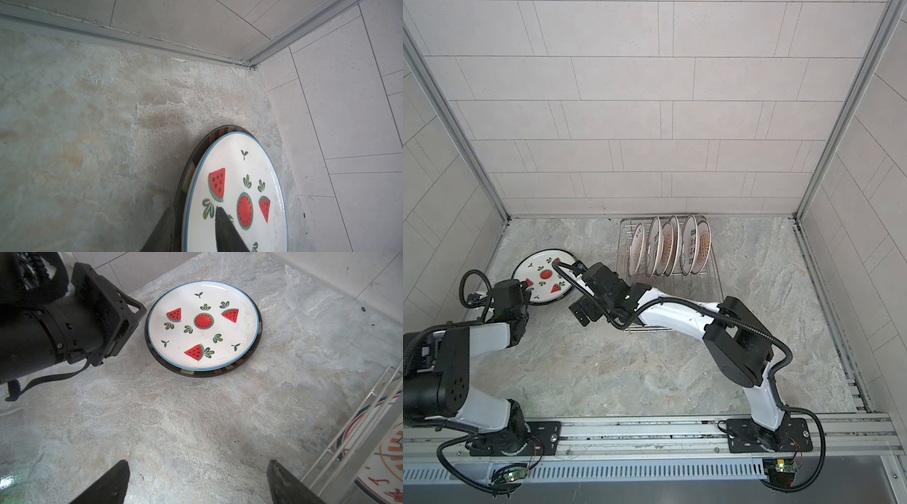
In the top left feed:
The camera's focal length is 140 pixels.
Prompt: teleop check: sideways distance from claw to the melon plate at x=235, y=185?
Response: 0.055 m to the right

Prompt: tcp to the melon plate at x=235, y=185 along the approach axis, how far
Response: 0.074 m

